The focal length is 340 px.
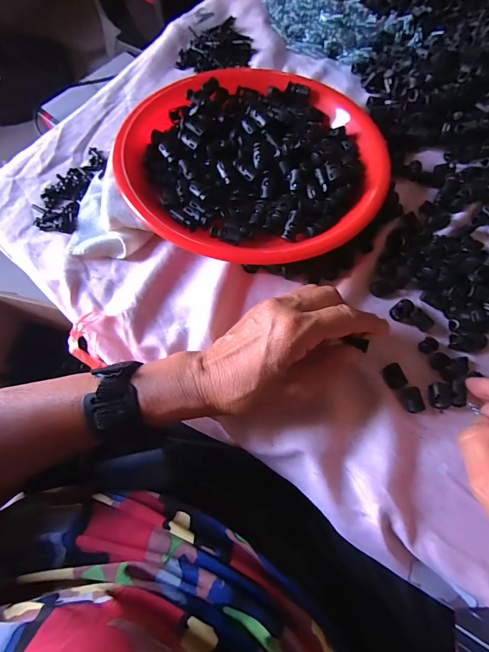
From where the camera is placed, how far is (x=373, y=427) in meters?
0.268

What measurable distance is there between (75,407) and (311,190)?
0.268 m

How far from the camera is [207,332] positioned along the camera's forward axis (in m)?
0.292

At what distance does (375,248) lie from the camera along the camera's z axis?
12.78 inches

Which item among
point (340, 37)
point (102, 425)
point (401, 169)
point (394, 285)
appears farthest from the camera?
point (340, 37)

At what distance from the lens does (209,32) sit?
42.5 cm

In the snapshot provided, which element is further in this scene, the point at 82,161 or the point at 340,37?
the point at 340,37

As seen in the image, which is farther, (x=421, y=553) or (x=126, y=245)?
(x=126, y=245)

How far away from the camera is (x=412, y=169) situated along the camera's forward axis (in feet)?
1.164

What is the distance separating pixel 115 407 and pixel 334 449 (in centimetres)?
16.4

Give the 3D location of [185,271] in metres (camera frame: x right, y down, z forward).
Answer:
(-0.055, -0.052, 0.320)

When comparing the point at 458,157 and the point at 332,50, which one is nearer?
the point at 458,157

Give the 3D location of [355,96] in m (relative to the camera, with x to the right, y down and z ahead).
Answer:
(0.129, -0.266, 0.396)

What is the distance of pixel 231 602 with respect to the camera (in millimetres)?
203

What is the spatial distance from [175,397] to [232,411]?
4.1 cm

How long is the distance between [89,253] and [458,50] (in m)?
0.434

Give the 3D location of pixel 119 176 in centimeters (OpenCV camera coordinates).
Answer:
(-11.5, -13.8, 31.5)

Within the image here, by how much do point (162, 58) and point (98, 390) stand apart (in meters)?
0.412

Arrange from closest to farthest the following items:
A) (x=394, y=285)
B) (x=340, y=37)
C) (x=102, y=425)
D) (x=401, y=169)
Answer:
(x=102, y=425)
(x=394, y=285)
(x=401, y=169)
(x=340, y=37)

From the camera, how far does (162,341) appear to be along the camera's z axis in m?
0.294

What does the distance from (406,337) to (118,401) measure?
242mm

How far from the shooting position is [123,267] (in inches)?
12.82

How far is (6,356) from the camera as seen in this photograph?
0.720 m
